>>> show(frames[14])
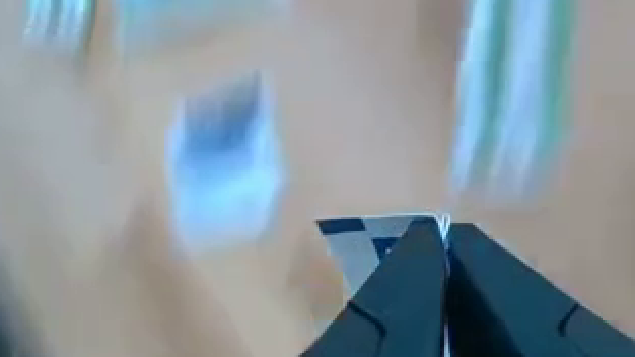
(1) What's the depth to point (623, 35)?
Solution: 20.0cm.
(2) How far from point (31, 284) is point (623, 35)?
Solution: 27.8cm.
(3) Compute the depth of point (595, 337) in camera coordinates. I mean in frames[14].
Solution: 6.6cm.
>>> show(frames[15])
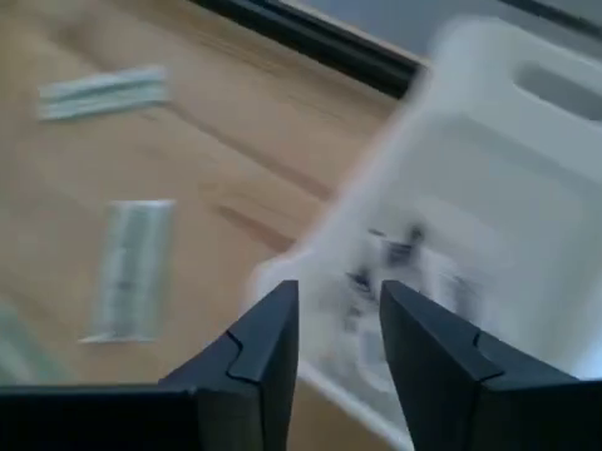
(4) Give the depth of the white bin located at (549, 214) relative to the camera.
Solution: 23.9cm.
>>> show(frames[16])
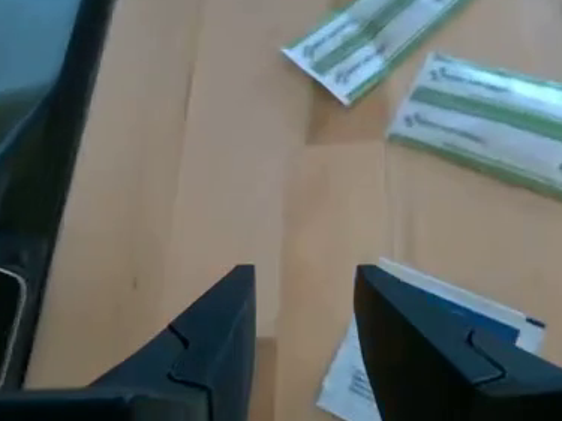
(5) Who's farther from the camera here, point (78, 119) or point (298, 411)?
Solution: Point (78, 119).
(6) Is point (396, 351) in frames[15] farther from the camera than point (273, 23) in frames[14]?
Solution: No.
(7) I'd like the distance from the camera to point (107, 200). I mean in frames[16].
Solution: 19.3cm.
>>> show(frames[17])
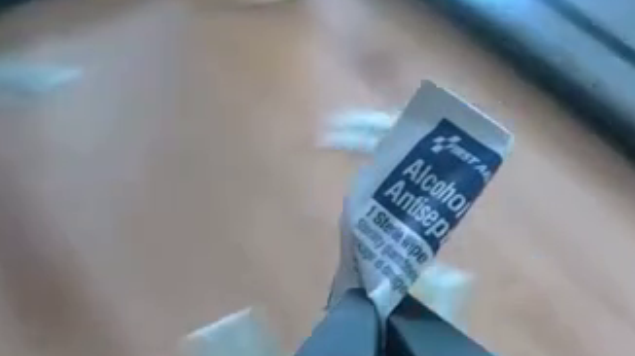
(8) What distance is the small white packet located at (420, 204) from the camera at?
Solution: 10.1cm.
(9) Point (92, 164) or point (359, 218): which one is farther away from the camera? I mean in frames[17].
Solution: Point (92, 164).
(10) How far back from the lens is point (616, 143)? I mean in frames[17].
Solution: 40.9cm.
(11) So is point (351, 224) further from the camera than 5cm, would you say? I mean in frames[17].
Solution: Yes.
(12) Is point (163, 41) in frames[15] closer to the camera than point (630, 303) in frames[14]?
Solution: No.
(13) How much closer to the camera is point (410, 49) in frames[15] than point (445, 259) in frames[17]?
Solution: 5.7cm.
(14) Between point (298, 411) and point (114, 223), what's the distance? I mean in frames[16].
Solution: 9.9cm.
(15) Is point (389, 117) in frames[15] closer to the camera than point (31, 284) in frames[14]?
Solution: Yes.
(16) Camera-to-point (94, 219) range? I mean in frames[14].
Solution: 30.5cm.
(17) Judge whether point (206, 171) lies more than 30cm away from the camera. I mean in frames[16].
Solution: No.
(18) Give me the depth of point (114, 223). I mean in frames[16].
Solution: 18.8cm.
